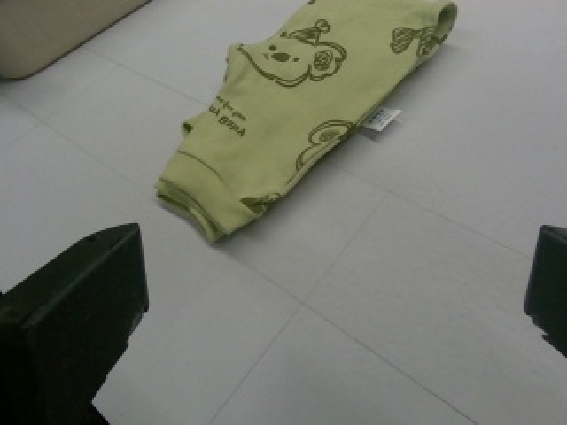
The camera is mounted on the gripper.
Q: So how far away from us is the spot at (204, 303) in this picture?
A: 0.228 m
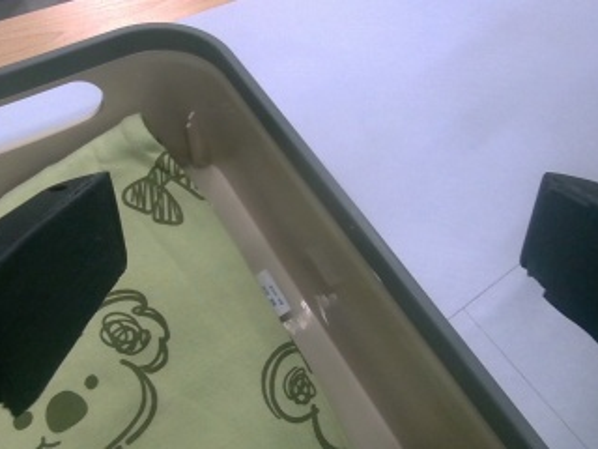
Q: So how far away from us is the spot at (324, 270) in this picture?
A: 0.176 m
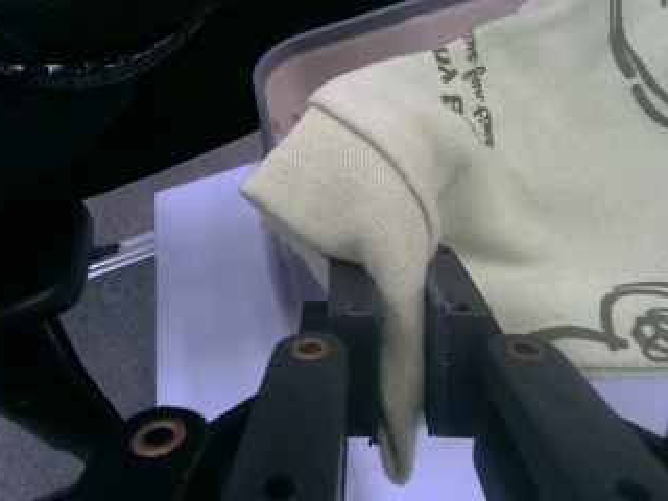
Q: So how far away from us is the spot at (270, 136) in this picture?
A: 0.265 m
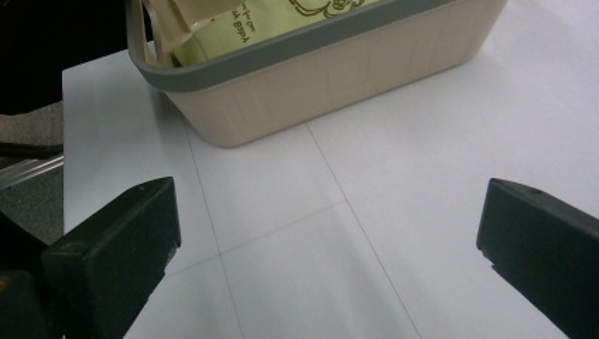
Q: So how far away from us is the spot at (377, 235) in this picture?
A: 0.195 m
